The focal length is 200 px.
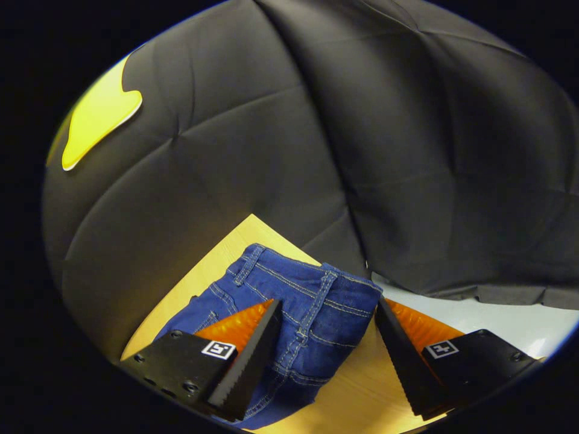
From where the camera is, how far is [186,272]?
0.322 meters

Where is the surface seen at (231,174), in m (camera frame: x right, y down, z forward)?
(-0.098, -0.079, 0.306)

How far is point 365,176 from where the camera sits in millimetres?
379

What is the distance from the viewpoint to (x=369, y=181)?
1.254ft

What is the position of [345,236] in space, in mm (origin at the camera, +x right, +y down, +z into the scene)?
(153, 62, 515)

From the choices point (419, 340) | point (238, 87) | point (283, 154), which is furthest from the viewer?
point (283, 154)

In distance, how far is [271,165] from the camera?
13.59 inches

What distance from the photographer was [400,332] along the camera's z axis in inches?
2.87

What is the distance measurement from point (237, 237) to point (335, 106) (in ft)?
1.066

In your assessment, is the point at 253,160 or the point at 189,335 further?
the point at 253,160

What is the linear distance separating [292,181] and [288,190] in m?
0.023

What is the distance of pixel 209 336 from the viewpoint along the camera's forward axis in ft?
0.265

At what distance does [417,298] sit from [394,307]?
0.641 metres

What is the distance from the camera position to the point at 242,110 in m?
0.262

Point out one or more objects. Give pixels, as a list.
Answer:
- waist [304,289]

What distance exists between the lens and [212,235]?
33.3cm

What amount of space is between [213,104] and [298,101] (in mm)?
163

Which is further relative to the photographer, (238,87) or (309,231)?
(309,231)
